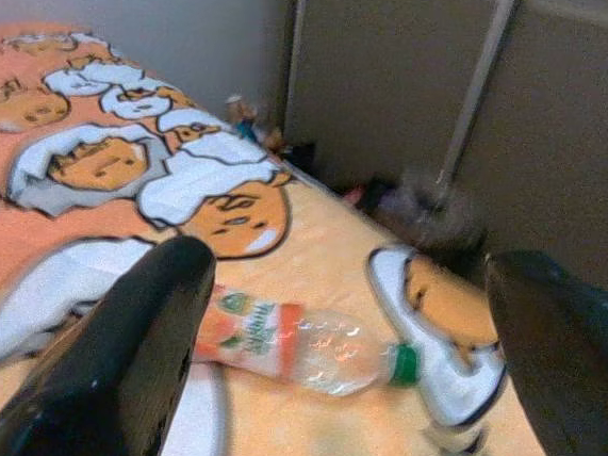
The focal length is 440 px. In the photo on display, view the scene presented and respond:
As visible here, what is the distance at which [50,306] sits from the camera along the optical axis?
1.028 feet

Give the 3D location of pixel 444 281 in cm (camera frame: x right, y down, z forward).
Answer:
(13.2, 5.0, 40.7)

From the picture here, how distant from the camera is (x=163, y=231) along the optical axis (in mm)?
401

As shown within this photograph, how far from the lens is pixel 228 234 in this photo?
1.335 feet

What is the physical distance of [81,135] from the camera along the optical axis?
0.54 metres

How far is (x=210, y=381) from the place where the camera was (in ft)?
0.93

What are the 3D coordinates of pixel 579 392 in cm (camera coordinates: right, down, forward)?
(4.4, 2.6, 6.8)

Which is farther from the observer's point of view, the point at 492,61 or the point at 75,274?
the point at 492,61

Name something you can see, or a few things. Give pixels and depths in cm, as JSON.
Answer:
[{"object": "bottle", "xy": [300, 345], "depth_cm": 28.0}]

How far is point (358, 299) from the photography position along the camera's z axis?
361 mm

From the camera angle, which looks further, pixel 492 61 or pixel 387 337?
pixel 492 61

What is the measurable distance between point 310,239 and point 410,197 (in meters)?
0.68

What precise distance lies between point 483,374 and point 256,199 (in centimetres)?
27.0

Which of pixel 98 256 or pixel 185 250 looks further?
pixel 98 256

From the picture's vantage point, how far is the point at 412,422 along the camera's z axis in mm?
283

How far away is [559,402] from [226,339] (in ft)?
0.75

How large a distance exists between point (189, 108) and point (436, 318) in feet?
1.61

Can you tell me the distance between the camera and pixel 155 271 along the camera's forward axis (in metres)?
0.08
